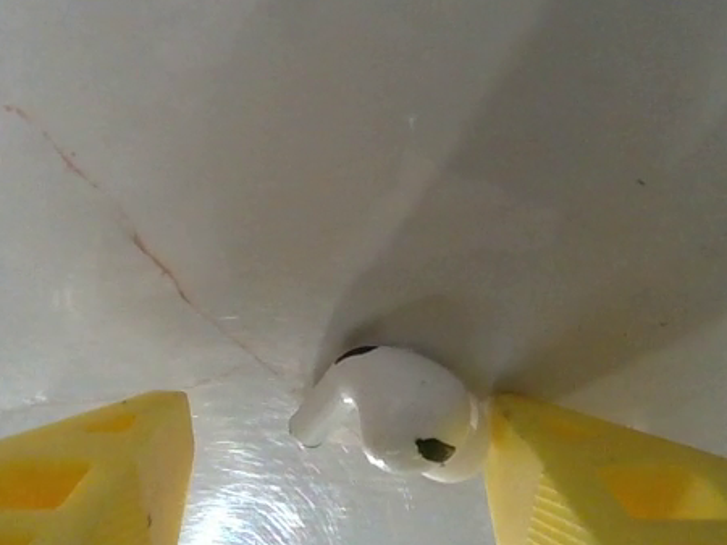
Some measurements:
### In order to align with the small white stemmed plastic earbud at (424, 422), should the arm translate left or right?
right

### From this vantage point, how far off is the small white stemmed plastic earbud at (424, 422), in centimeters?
about 8.3 cm

